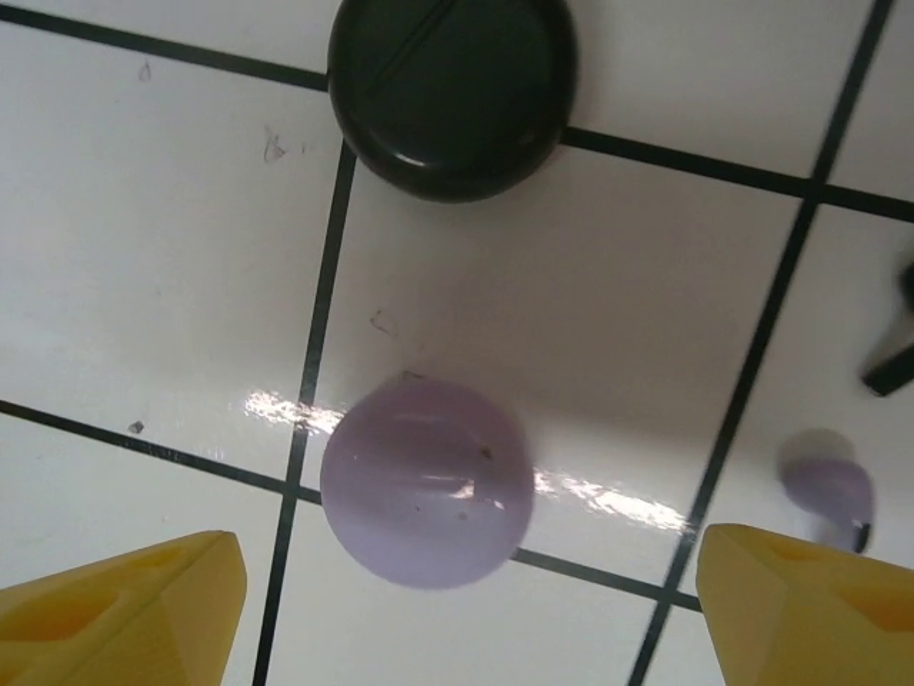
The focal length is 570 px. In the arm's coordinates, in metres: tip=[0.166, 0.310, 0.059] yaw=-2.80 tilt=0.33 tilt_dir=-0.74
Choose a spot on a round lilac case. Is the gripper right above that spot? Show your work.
Round lilac case: pixel (426, 470)
Spot straight below the gripper: (492, 474)
Offset right in the picture: about -0.015 m
Offset up in the picture: about 0.001 m
Picture right, in the arm's axes = (cos(yaw), sin(yaw)) = (cos(-2.80), sin(-2.80)) = (-0.942, -0.335)
Picture up, in the arm's axes = (-sin(yaw), cos(yaw)) = (0.335, -0.942)
Move = offset right * picture right + offset up * picture up = -0.015 * (-0.942, -0.335) + 0.001 * (0.335, -0.942) = (0.014, 0.004) m
New position = tip + move = (0.166, 0.310) + (0.014, 0.004) = (0.180, 0.314) m
Length of the move = sqrt(0.014^2 + 0.004^2) = 0.015 m
Lined up (within 0.02 m)? 0.015 < 0.02, so yes
